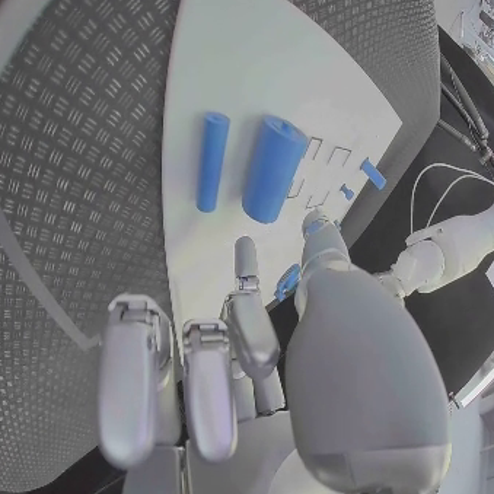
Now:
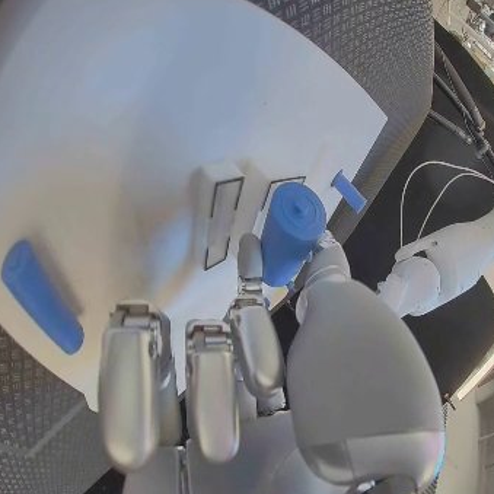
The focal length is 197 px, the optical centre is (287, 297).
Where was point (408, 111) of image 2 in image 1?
[419, 118]
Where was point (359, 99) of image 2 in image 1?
[382, 107]
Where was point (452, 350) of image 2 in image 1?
[457, 348]
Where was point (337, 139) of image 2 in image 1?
[366, 133]
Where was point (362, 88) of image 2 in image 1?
[385, 99]
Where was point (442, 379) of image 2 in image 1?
[447, 376]
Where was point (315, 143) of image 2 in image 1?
[354, 133]
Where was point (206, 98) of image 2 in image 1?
[312, 90]
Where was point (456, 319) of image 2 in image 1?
[462, 318]
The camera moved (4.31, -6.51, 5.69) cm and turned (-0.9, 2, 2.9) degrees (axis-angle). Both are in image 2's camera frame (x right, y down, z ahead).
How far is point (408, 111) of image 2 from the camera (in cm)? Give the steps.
In image 1: (419, 118)
Lens distortion: too large to triangulate
Depth by eye ≈ 27.2 cm
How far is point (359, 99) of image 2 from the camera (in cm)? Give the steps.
In image 1: (382, 107)
Lens distortion: too large to triangulate
Depth by eye ≈ 14.6 cm
